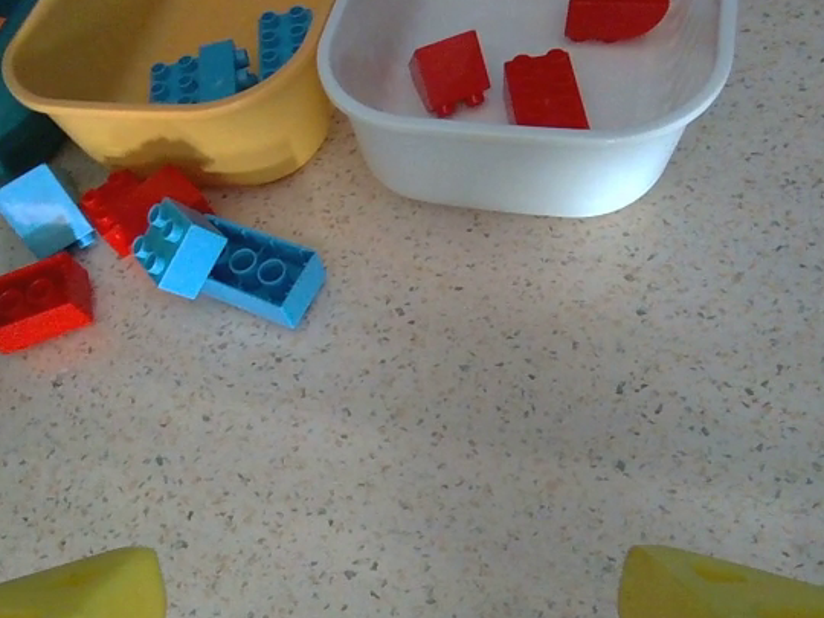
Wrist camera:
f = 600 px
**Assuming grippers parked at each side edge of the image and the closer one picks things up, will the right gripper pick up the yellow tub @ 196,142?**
no

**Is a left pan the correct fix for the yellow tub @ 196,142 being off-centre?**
yes

